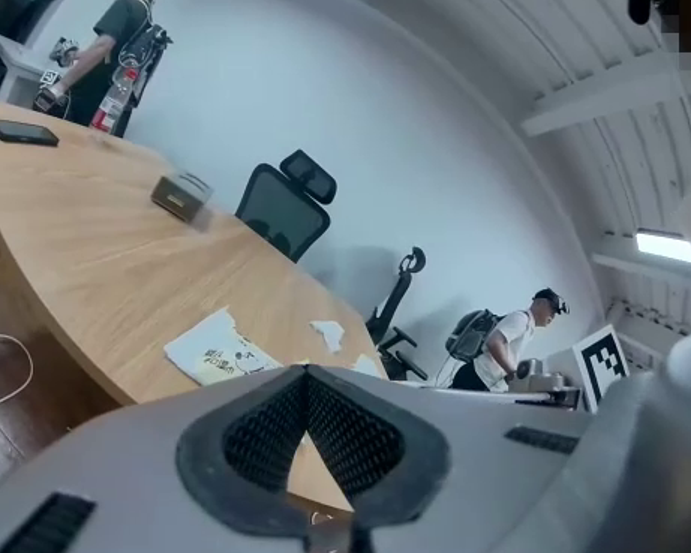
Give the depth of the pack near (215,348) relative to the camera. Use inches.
8.8 in.
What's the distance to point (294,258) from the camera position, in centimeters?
125.1 cm.
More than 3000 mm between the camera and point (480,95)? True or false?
False.
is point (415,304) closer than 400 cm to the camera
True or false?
True.
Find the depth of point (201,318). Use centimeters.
27.1 cm.
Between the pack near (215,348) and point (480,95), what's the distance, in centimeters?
240.2 cm.
